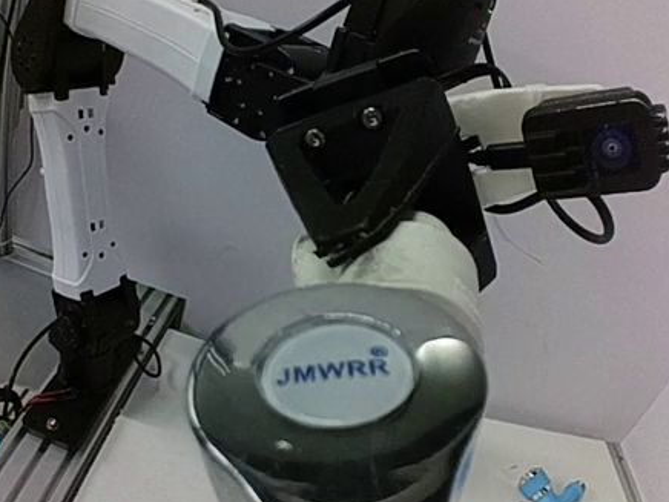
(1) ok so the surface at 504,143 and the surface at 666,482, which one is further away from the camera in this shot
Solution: the surface at 666,482
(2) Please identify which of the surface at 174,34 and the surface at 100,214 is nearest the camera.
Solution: the surface at 174,34
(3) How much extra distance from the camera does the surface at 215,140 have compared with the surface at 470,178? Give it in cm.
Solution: ~42.8 cm
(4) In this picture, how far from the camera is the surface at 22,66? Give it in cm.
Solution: ~37.5 cm
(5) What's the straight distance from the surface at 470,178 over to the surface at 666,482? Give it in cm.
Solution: ~73.1 cm
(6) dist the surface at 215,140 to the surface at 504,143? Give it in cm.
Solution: ~47.7 cm
